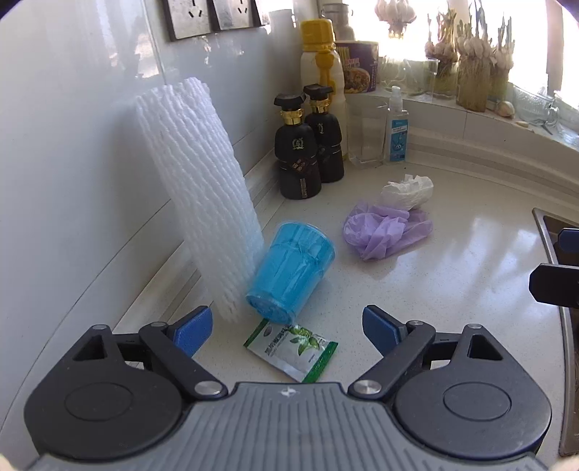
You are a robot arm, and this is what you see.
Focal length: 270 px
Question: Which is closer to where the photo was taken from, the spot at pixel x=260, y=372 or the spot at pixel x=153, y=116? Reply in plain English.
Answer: I'd say the spot at pixel x=153, y=116.

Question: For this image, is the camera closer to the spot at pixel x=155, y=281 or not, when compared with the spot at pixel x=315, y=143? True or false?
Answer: true

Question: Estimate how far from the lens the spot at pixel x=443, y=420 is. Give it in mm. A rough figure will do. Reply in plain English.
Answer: Somewhere near 43 mm.

